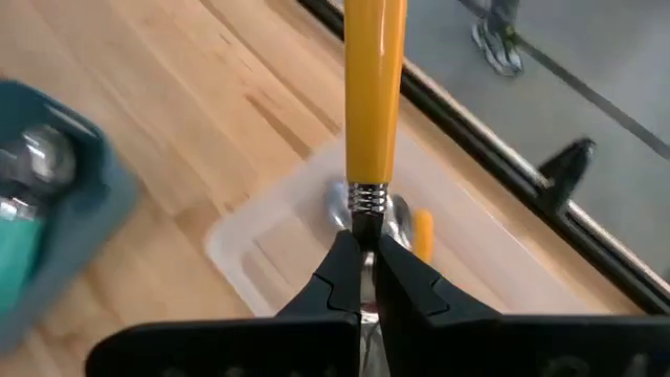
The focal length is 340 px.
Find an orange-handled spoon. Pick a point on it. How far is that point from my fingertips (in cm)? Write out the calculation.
Where the fingertips would meet: pixel (374, 246), depth ≈ 10.9 cm
Orange-handled spoon: pixel (371, 94), depth ≈ 9.2 cm
Ahead = object depth − fingertip depth = 9.2 − 10.9 = -1.7 cm
Right of the fingertips ≈ -0.2 cm
Down from the fingertips ≈ -4.4 cm
Total distance = √(ahead² + right² + down²) = √((-1.7)² + (-0.2)² + (-4.4)²) = 4.7 cm
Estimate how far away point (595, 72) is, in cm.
145.3
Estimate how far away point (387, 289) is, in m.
0.080
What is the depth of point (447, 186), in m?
0.347
